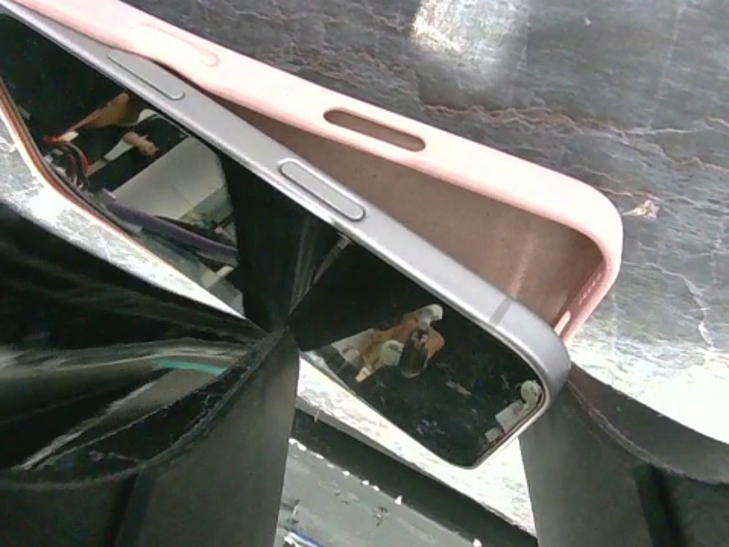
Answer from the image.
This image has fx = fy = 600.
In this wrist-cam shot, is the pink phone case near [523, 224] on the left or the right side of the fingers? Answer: Right.
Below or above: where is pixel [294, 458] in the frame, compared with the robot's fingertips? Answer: Below.
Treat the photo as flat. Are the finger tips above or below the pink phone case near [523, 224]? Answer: Below.
